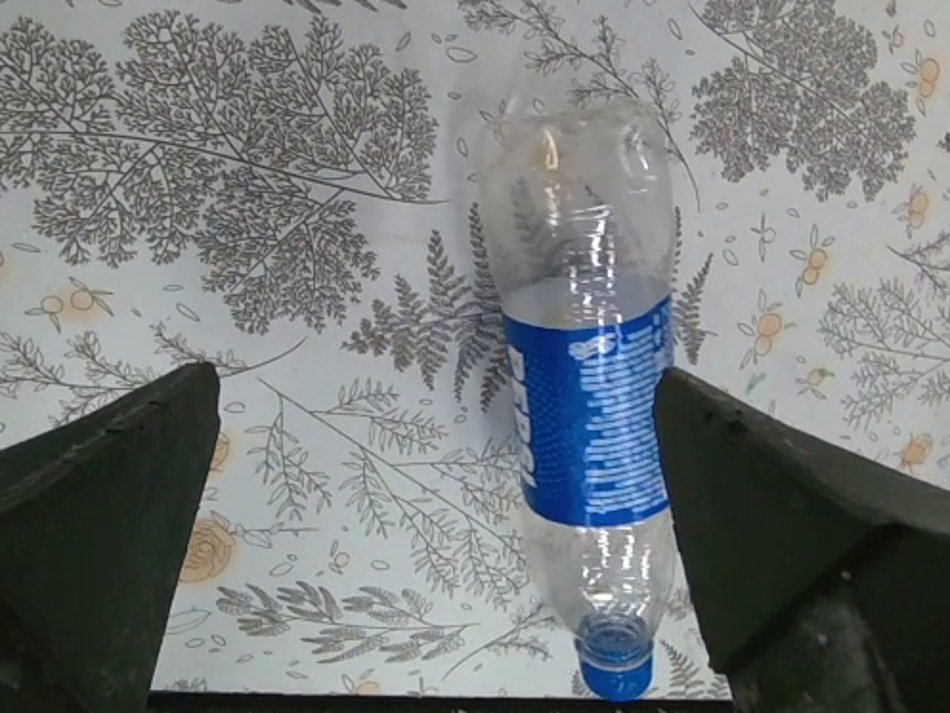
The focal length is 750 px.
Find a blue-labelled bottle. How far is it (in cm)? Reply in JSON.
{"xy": [576, 182], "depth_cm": 28.5}
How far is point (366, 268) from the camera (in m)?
0.267
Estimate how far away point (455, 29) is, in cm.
25.6
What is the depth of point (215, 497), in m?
0.270
